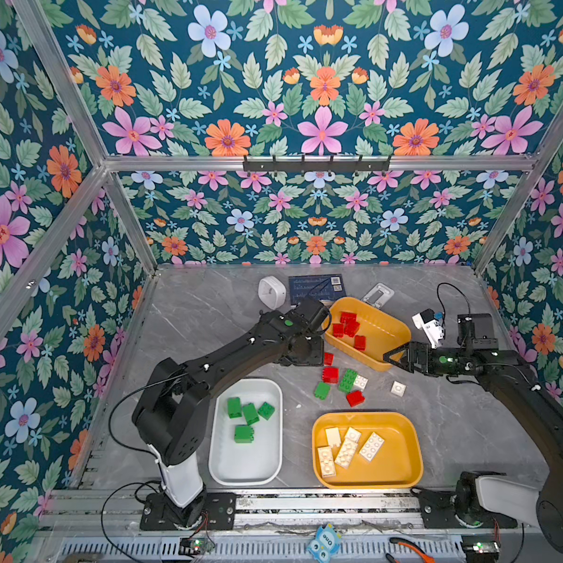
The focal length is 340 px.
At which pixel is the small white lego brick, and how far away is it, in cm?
(334, 437), 84.0 cm
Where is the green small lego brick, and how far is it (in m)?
(322, 390), 0.928 m
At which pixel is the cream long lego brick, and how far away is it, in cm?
(326, 458), 81.3 cm
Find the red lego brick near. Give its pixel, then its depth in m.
(355, 398), 0.911 m
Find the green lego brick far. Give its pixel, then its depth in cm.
(266, 410), 87.8 cm
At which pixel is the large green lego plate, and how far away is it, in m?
(350, 376), 0.942 m
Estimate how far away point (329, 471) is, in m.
0.794
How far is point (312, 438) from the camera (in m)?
0.792
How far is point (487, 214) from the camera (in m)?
1.088
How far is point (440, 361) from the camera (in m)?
0.719
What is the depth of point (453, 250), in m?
1.211
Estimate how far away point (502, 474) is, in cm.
66.4
